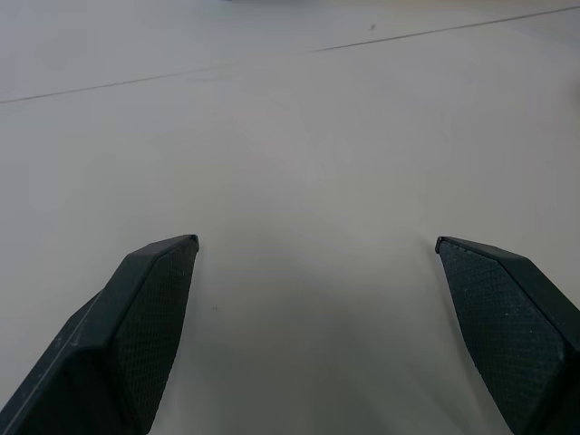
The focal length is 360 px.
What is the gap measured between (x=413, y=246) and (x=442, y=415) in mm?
47

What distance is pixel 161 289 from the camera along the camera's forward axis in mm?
75

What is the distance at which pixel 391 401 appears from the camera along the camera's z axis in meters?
0.08

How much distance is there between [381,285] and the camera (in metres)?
0.10

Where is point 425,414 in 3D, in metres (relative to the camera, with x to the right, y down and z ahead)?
(0.032, 0.046, 0.083)

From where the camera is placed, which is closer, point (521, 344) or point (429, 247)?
point (521, 344)

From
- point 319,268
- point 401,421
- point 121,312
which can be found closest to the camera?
point 121,312

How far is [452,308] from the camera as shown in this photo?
10.0cm

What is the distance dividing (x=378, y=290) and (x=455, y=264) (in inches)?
0.90

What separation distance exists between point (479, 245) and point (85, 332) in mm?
85

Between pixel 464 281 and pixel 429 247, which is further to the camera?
pixel 429 247

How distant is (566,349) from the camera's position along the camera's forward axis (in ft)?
0.18

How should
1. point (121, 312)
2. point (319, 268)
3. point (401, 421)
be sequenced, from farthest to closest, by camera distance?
point (319, 268) > point (401, 421) > point (121, 312)

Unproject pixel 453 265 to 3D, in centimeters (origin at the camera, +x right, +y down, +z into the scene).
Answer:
(4.1, 1.2, 9.0)

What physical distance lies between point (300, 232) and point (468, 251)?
4.9 centimetres

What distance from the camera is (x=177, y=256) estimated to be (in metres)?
0.08

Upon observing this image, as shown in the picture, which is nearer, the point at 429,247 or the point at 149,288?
the point at 149,288

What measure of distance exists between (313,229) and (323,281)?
20mm

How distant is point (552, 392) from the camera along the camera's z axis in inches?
2.32

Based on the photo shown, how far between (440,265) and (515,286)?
40 mm

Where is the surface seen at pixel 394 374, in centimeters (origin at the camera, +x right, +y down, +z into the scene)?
(2.6, 3.9, 8.8)

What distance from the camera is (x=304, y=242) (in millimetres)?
115

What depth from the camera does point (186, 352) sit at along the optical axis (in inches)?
3.39
